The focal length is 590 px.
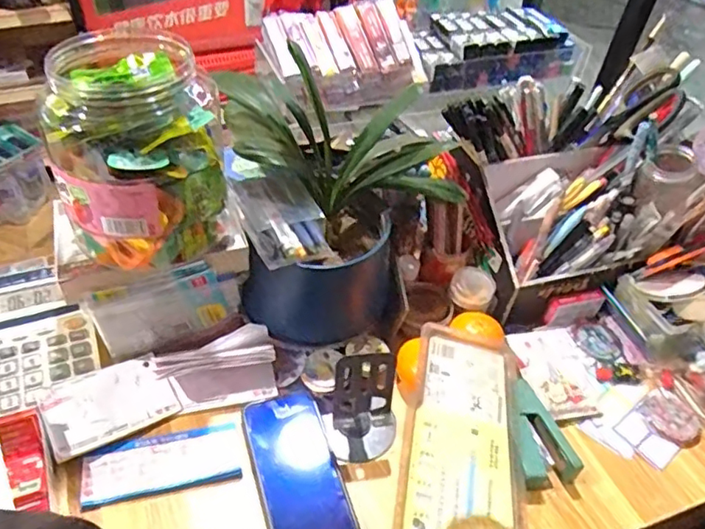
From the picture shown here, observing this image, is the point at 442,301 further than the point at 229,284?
Yes

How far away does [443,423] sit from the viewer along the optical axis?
1.877ft

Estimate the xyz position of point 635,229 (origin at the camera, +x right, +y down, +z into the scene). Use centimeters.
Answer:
(30.5, -3.8, 65.8)

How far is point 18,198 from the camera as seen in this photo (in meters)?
1.879

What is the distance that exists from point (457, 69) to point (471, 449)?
0.440m

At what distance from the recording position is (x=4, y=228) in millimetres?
1904

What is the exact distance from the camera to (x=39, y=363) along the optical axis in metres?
0.599

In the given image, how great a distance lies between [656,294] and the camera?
2.233 feet

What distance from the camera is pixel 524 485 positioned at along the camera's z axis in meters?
0.563

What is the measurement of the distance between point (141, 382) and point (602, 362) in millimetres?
512

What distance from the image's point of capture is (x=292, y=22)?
67.1cm

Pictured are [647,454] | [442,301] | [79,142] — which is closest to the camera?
[79,142]

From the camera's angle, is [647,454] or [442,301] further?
[442,301]

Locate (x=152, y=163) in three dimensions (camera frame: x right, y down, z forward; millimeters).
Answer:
(-166, -84, 477)

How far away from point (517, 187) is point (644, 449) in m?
0.314

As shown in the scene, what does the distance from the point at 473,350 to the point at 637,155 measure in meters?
0.289

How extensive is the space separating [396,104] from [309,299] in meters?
0.222

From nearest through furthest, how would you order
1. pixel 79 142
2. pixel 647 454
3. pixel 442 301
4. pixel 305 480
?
1. pixel 79 142
2. pixel 305 480
3. pixel 647 454
4. pixel 442 301

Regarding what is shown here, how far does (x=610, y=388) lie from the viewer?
2.180 ft

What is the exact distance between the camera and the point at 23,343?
2.001ft

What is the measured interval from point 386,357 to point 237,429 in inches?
7.11

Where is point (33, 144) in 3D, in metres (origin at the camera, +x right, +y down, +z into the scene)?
(-1.029, -0.386, 1.832)
